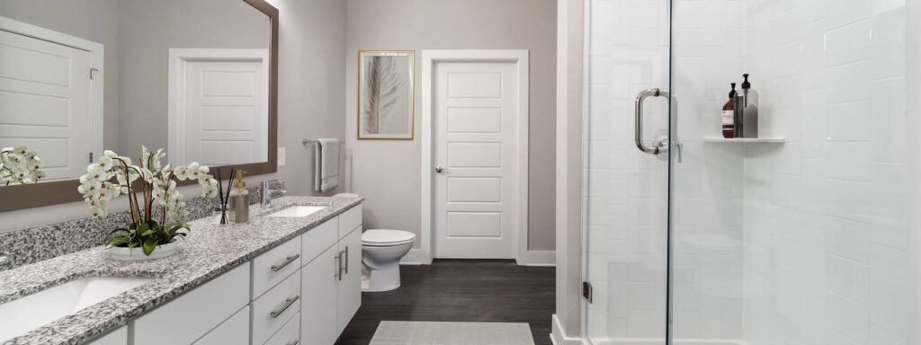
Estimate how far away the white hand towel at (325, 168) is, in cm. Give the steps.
Edge pixels: (327, 138), (326, 191)
Actual span ≈ 38.7 cm
Span in the image = √((327 − 326)² + (191 − 138)²) = 53 px
Focal length ≈ 440 px
Distance from the camera = focal length × actual span ÷ span in the image = 440 × 38.7 ÷ 53 = 321.3 cm
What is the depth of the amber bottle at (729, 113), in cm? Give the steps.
Edge pixels: (731, 82), (729, 138)
Actual span ≈ 18.2 cm
Span in the image = √((731 − 729)² + (138 − 82)²) = 56 px
Distance from the camera = focal length × actual span ÷ span in the image = 440 × 18.2 ÷ 56 = 143.0 cm
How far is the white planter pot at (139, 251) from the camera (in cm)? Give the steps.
Edge pixels: (107, 254), (181, 247)
Actual span ≈ 19.9 cm
Span in the image = √((181 − 107)² + (254 − 247)²) = 74 px
Distance from the camera = focal length × actual span ÷ span in the image = 440 × 19.9 ÷ 74 = 118.3 cm
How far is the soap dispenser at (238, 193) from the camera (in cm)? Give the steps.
Edge pixels: (238, 170), (238, 223)
Actual span ≈ 21.7 cm
Span in the image = 223 − 170 = 53 px
Distance from the camera = focal length × actual span ÷ span in the image = 440 × 21.7 ÷ 53 = 180.2 cm
